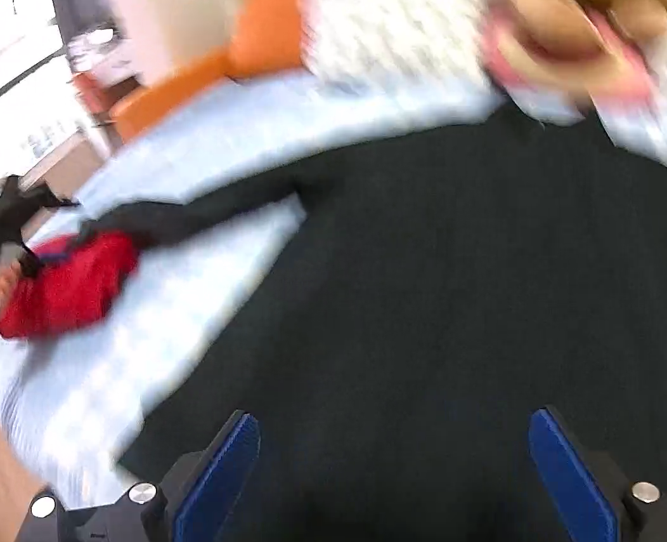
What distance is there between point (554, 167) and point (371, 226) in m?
0.206

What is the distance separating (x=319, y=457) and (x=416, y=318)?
11.4 centimetres

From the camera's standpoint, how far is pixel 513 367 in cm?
21.6

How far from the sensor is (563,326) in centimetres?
22.4

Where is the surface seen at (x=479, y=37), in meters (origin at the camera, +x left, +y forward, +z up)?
(-0.273, 0.656, 0.483)

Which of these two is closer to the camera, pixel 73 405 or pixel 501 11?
pixel 73 405

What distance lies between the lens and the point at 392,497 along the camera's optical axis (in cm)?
18.4

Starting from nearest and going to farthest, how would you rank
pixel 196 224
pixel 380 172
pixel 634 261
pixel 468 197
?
1. pixel 634 261
2. pixel 468 197
3. pixel 380 172
4. pixel 196 224

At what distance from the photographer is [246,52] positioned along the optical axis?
1.103 meters

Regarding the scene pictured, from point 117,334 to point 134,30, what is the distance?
58.19 inches

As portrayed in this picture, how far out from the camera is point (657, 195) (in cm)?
28.3

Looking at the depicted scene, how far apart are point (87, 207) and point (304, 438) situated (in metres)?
0.823

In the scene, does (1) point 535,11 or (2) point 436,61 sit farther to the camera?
(2) point 436,61

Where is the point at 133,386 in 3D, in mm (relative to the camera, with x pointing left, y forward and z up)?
(212, 357, -113)

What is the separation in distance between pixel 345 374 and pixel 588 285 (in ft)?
0.603

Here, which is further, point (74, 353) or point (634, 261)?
point (74, 353)

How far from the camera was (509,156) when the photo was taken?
0.391 m

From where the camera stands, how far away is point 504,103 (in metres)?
0.526

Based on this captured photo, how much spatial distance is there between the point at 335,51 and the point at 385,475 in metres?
0.822

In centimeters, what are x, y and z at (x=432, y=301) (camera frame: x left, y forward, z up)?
(-6.9, 27.0, -2.1)

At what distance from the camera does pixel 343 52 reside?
75.5cm

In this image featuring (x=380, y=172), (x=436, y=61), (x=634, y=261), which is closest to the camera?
(x=634, y=261)

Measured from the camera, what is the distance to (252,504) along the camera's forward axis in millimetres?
202
